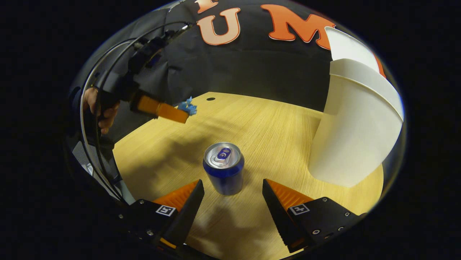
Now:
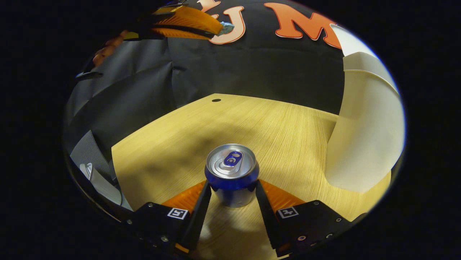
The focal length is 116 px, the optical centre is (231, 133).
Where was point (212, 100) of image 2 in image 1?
[207, 99]
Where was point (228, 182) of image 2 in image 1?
[221, 171]
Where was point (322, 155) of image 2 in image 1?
[307, 151]
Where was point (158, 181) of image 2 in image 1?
[161, 175]
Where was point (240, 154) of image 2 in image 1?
[229, 150]
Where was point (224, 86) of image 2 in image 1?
[218, 85]
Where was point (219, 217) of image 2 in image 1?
[216, 203]
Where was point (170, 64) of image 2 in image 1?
[166, 64]
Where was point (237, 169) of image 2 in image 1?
[227, 161]
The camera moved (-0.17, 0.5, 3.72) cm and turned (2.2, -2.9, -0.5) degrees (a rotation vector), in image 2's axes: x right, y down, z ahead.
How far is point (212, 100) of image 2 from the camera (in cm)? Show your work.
Match in image 1: (207, 99)
Lens distortion: too large to triangulate
Estimated depth: about 59.4 cm
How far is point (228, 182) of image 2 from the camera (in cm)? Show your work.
Match in image 1: (221, 171)
Lens distortion: too large to triangulate
Estimated depth: about 10.4 cm
